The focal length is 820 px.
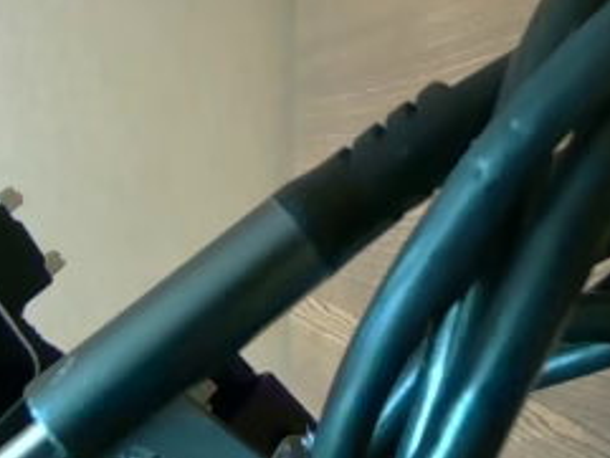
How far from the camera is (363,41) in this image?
2.530 ft

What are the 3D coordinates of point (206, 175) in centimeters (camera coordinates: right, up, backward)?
(-11.0, 6.2, -94.9)

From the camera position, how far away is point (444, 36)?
2.063 ft

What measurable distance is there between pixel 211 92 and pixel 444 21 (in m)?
0.378

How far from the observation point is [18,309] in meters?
0.175

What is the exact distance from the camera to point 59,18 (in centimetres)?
87.7

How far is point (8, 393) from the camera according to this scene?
17.3 centimetres

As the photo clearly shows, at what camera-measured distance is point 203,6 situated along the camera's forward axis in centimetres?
92.3

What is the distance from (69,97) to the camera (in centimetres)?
89.1

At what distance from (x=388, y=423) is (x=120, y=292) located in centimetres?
87.9

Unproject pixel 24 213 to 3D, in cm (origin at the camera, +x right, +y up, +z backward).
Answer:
(-29.1, 1.7, -89.0)

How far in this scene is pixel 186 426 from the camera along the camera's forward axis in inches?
6.50

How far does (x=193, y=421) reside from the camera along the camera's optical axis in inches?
6.53

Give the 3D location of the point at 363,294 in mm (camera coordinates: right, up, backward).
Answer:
(56, -61, -777)
